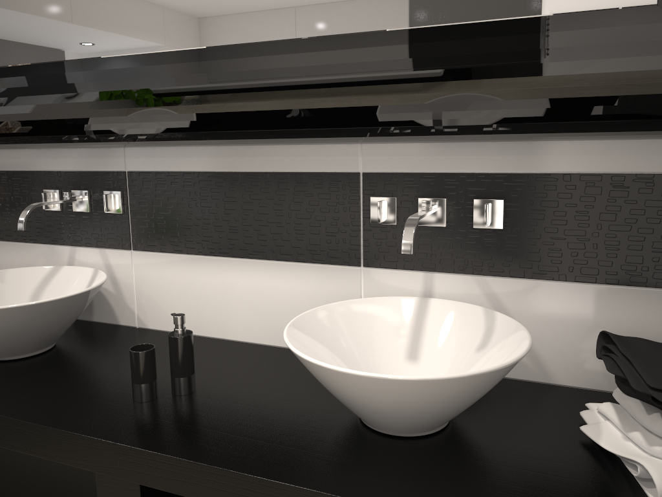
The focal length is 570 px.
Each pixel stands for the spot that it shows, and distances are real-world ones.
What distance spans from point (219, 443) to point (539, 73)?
3.43 feet

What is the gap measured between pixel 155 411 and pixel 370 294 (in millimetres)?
666

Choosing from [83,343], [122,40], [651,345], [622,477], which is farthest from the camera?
[83,343]

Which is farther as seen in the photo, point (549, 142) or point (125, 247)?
point (125, 247)

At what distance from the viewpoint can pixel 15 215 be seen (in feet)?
7.26

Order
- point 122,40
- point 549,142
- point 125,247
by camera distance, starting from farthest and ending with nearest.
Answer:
point 125,247 → point 122,40 → point 549,142

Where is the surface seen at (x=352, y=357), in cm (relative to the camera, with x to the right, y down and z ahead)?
(5, 33, 147)

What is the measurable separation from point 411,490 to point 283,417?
40 cm

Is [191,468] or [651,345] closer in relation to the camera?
[191,468]

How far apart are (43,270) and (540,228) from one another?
5.56 feet

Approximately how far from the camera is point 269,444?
124 centimetres

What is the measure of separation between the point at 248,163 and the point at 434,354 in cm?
80

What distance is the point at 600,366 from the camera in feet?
4.82

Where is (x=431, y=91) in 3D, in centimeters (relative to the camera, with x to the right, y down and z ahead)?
(23, -31, 131)

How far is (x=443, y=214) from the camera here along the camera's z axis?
1557 millimetres

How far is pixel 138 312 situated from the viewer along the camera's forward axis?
204cm

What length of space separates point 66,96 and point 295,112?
2.45 ft

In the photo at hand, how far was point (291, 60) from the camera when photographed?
1402mm

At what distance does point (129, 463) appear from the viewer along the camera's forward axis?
49.1 inches

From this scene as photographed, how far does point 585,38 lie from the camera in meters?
1.15

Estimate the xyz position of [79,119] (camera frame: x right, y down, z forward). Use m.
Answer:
(-0.76, -0.33, 1.74)

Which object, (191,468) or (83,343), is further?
(83,343)

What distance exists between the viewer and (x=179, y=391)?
1.49m
